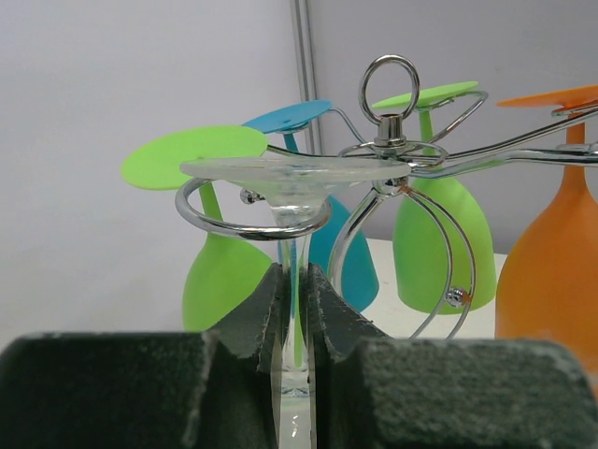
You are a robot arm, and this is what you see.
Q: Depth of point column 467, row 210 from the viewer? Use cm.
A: approx. 27.6 centimetres
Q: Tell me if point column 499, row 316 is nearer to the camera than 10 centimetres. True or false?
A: false
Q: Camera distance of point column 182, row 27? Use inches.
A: approx. 20.5 inches
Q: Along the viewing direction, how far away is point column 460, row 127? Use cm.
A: approx. 68.1 centimetres
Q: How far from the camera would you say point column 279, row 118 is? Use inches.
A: approx. 10.9 inches
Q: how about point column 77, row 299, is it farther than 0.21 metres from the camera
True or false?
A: true
